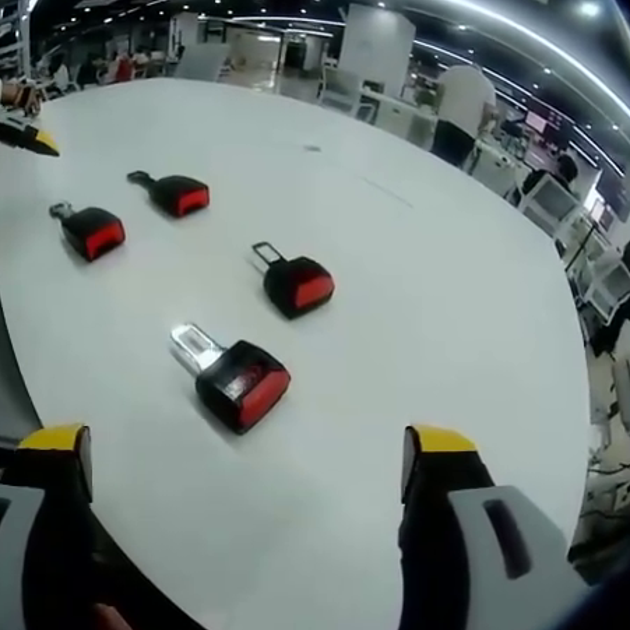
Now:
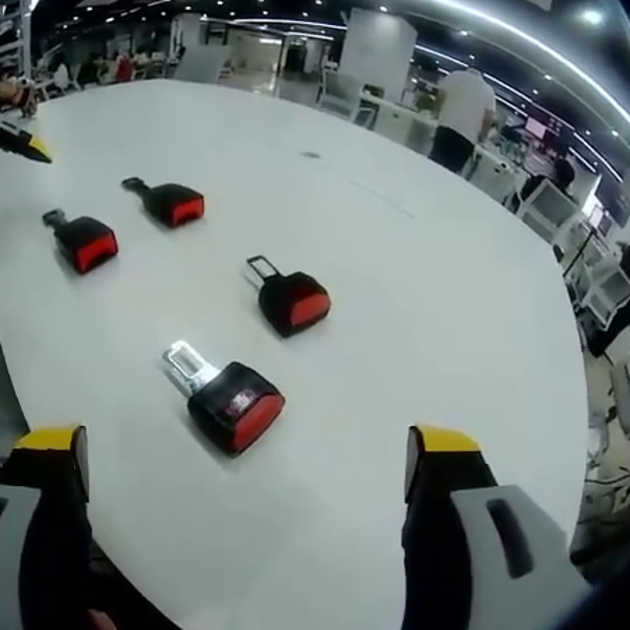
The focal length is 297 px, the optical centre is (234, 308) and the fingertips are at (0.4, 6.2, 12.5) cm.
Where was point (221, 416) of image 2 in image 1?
[229, 392]
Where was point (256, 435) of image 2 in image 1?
[263, 411]
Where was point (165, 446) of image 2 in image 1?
[172, 425]
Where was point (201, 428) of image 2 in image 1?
[208, 405]
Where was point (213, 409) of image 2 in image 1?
[221, 385]
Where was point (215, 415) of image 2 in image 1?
[223, 391]
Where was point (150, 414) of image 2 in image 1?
[157, 393]
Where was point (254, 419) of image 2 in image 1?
[262, 395]
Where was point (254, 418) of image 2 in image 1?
[262, 394]
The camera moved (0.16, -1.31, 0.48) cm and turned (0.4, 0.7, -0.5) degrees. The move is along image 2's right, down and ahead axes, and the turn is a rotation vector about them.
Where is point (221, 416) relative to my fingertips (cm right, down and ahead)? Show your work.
In image 1: (229, 392)
Lens distortion: too large to triangulate
Estimated depth ≈ 17.4 cm
Right of the camera ≈ -0.8 cm
Down from the camera ≈ 6.7 cm
Offset = (right, down, depth) - fingertips = (-0.8, 6.7, 17.4) - (0.4, 6.2, 12.5) = (-1.2, 0.5, 4.9) cm
Between the fingers? no
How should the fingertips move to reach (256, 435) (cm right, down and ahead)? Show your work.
In image 1: (263, 411)
Lens distortion: too large to triangulate
Estimated depth ≈ 18.0 cm
Right of the camera ≈ 1.4 cm
Down from the camera ≈ 8.2 cm
Offset = (right, down, depth) - fingertips = (1.4, 8.2, 18.0) - (0.4, 6.2, 12.5) = (1.0, 2.0, 5.5) cm
Between the fingers? no
